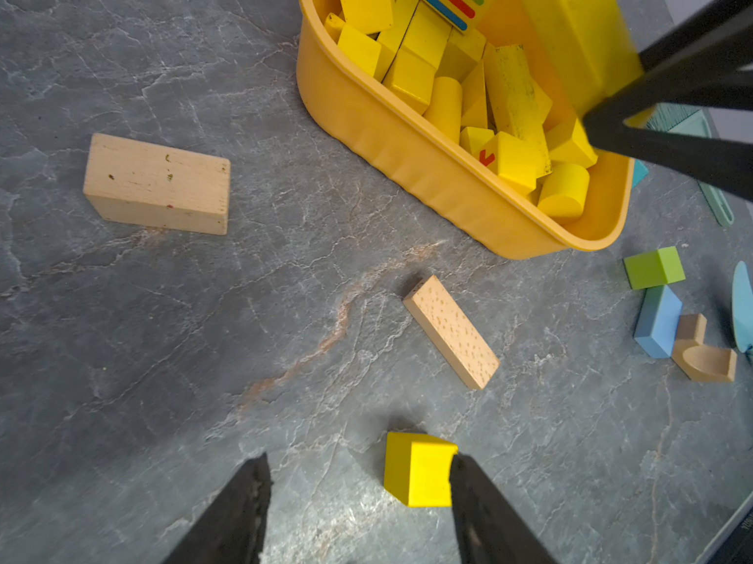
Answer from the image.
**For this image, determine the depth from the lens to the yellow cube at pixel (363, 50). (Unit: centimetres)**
Roughly 19.6 centimetres.

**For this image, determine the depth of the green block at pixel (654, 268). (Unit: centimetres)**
Roughly 29.7 centimetres.

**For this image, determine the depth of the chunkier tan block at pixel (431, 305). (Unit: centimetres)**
Roughly 21.6 centimetres.

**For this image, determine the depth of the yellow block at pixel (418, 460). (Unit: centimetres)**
Roughly 17.6 centimetres.

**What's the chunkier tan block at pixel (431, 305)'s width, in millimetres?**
I'd put it at 28 millimetres.

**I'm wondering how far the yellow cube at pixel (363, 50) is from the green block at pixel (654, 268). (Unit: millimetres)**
It comes to 306 millimetres.

